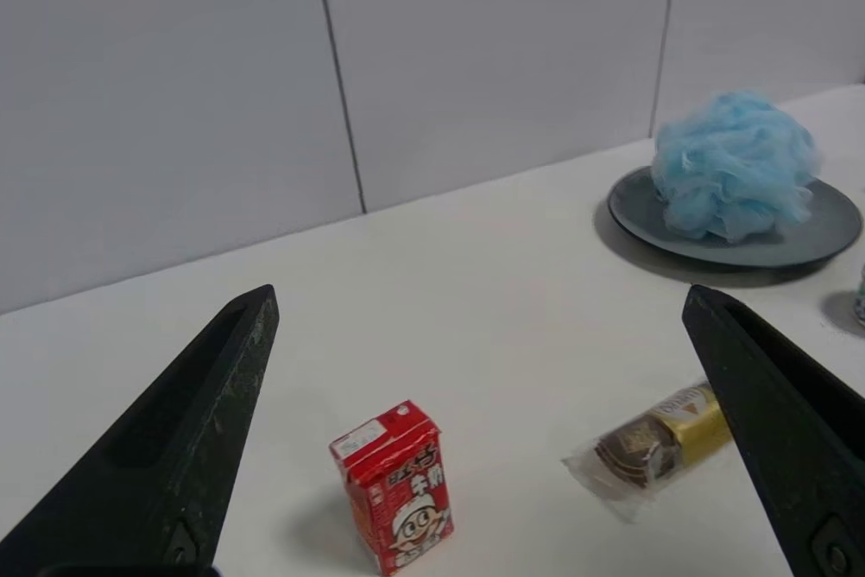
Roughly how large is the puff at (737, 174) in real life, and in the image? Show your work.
True size ≈ 13.7 cm
Opposite edges: (719, 95), (751, 235)
Size in the image = √((751 − 719)² + (235 − 95)²) = 144 px
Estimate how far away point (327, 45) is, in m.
0.533
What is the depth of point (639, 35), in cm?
65.8
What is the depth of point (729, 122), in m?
0.495
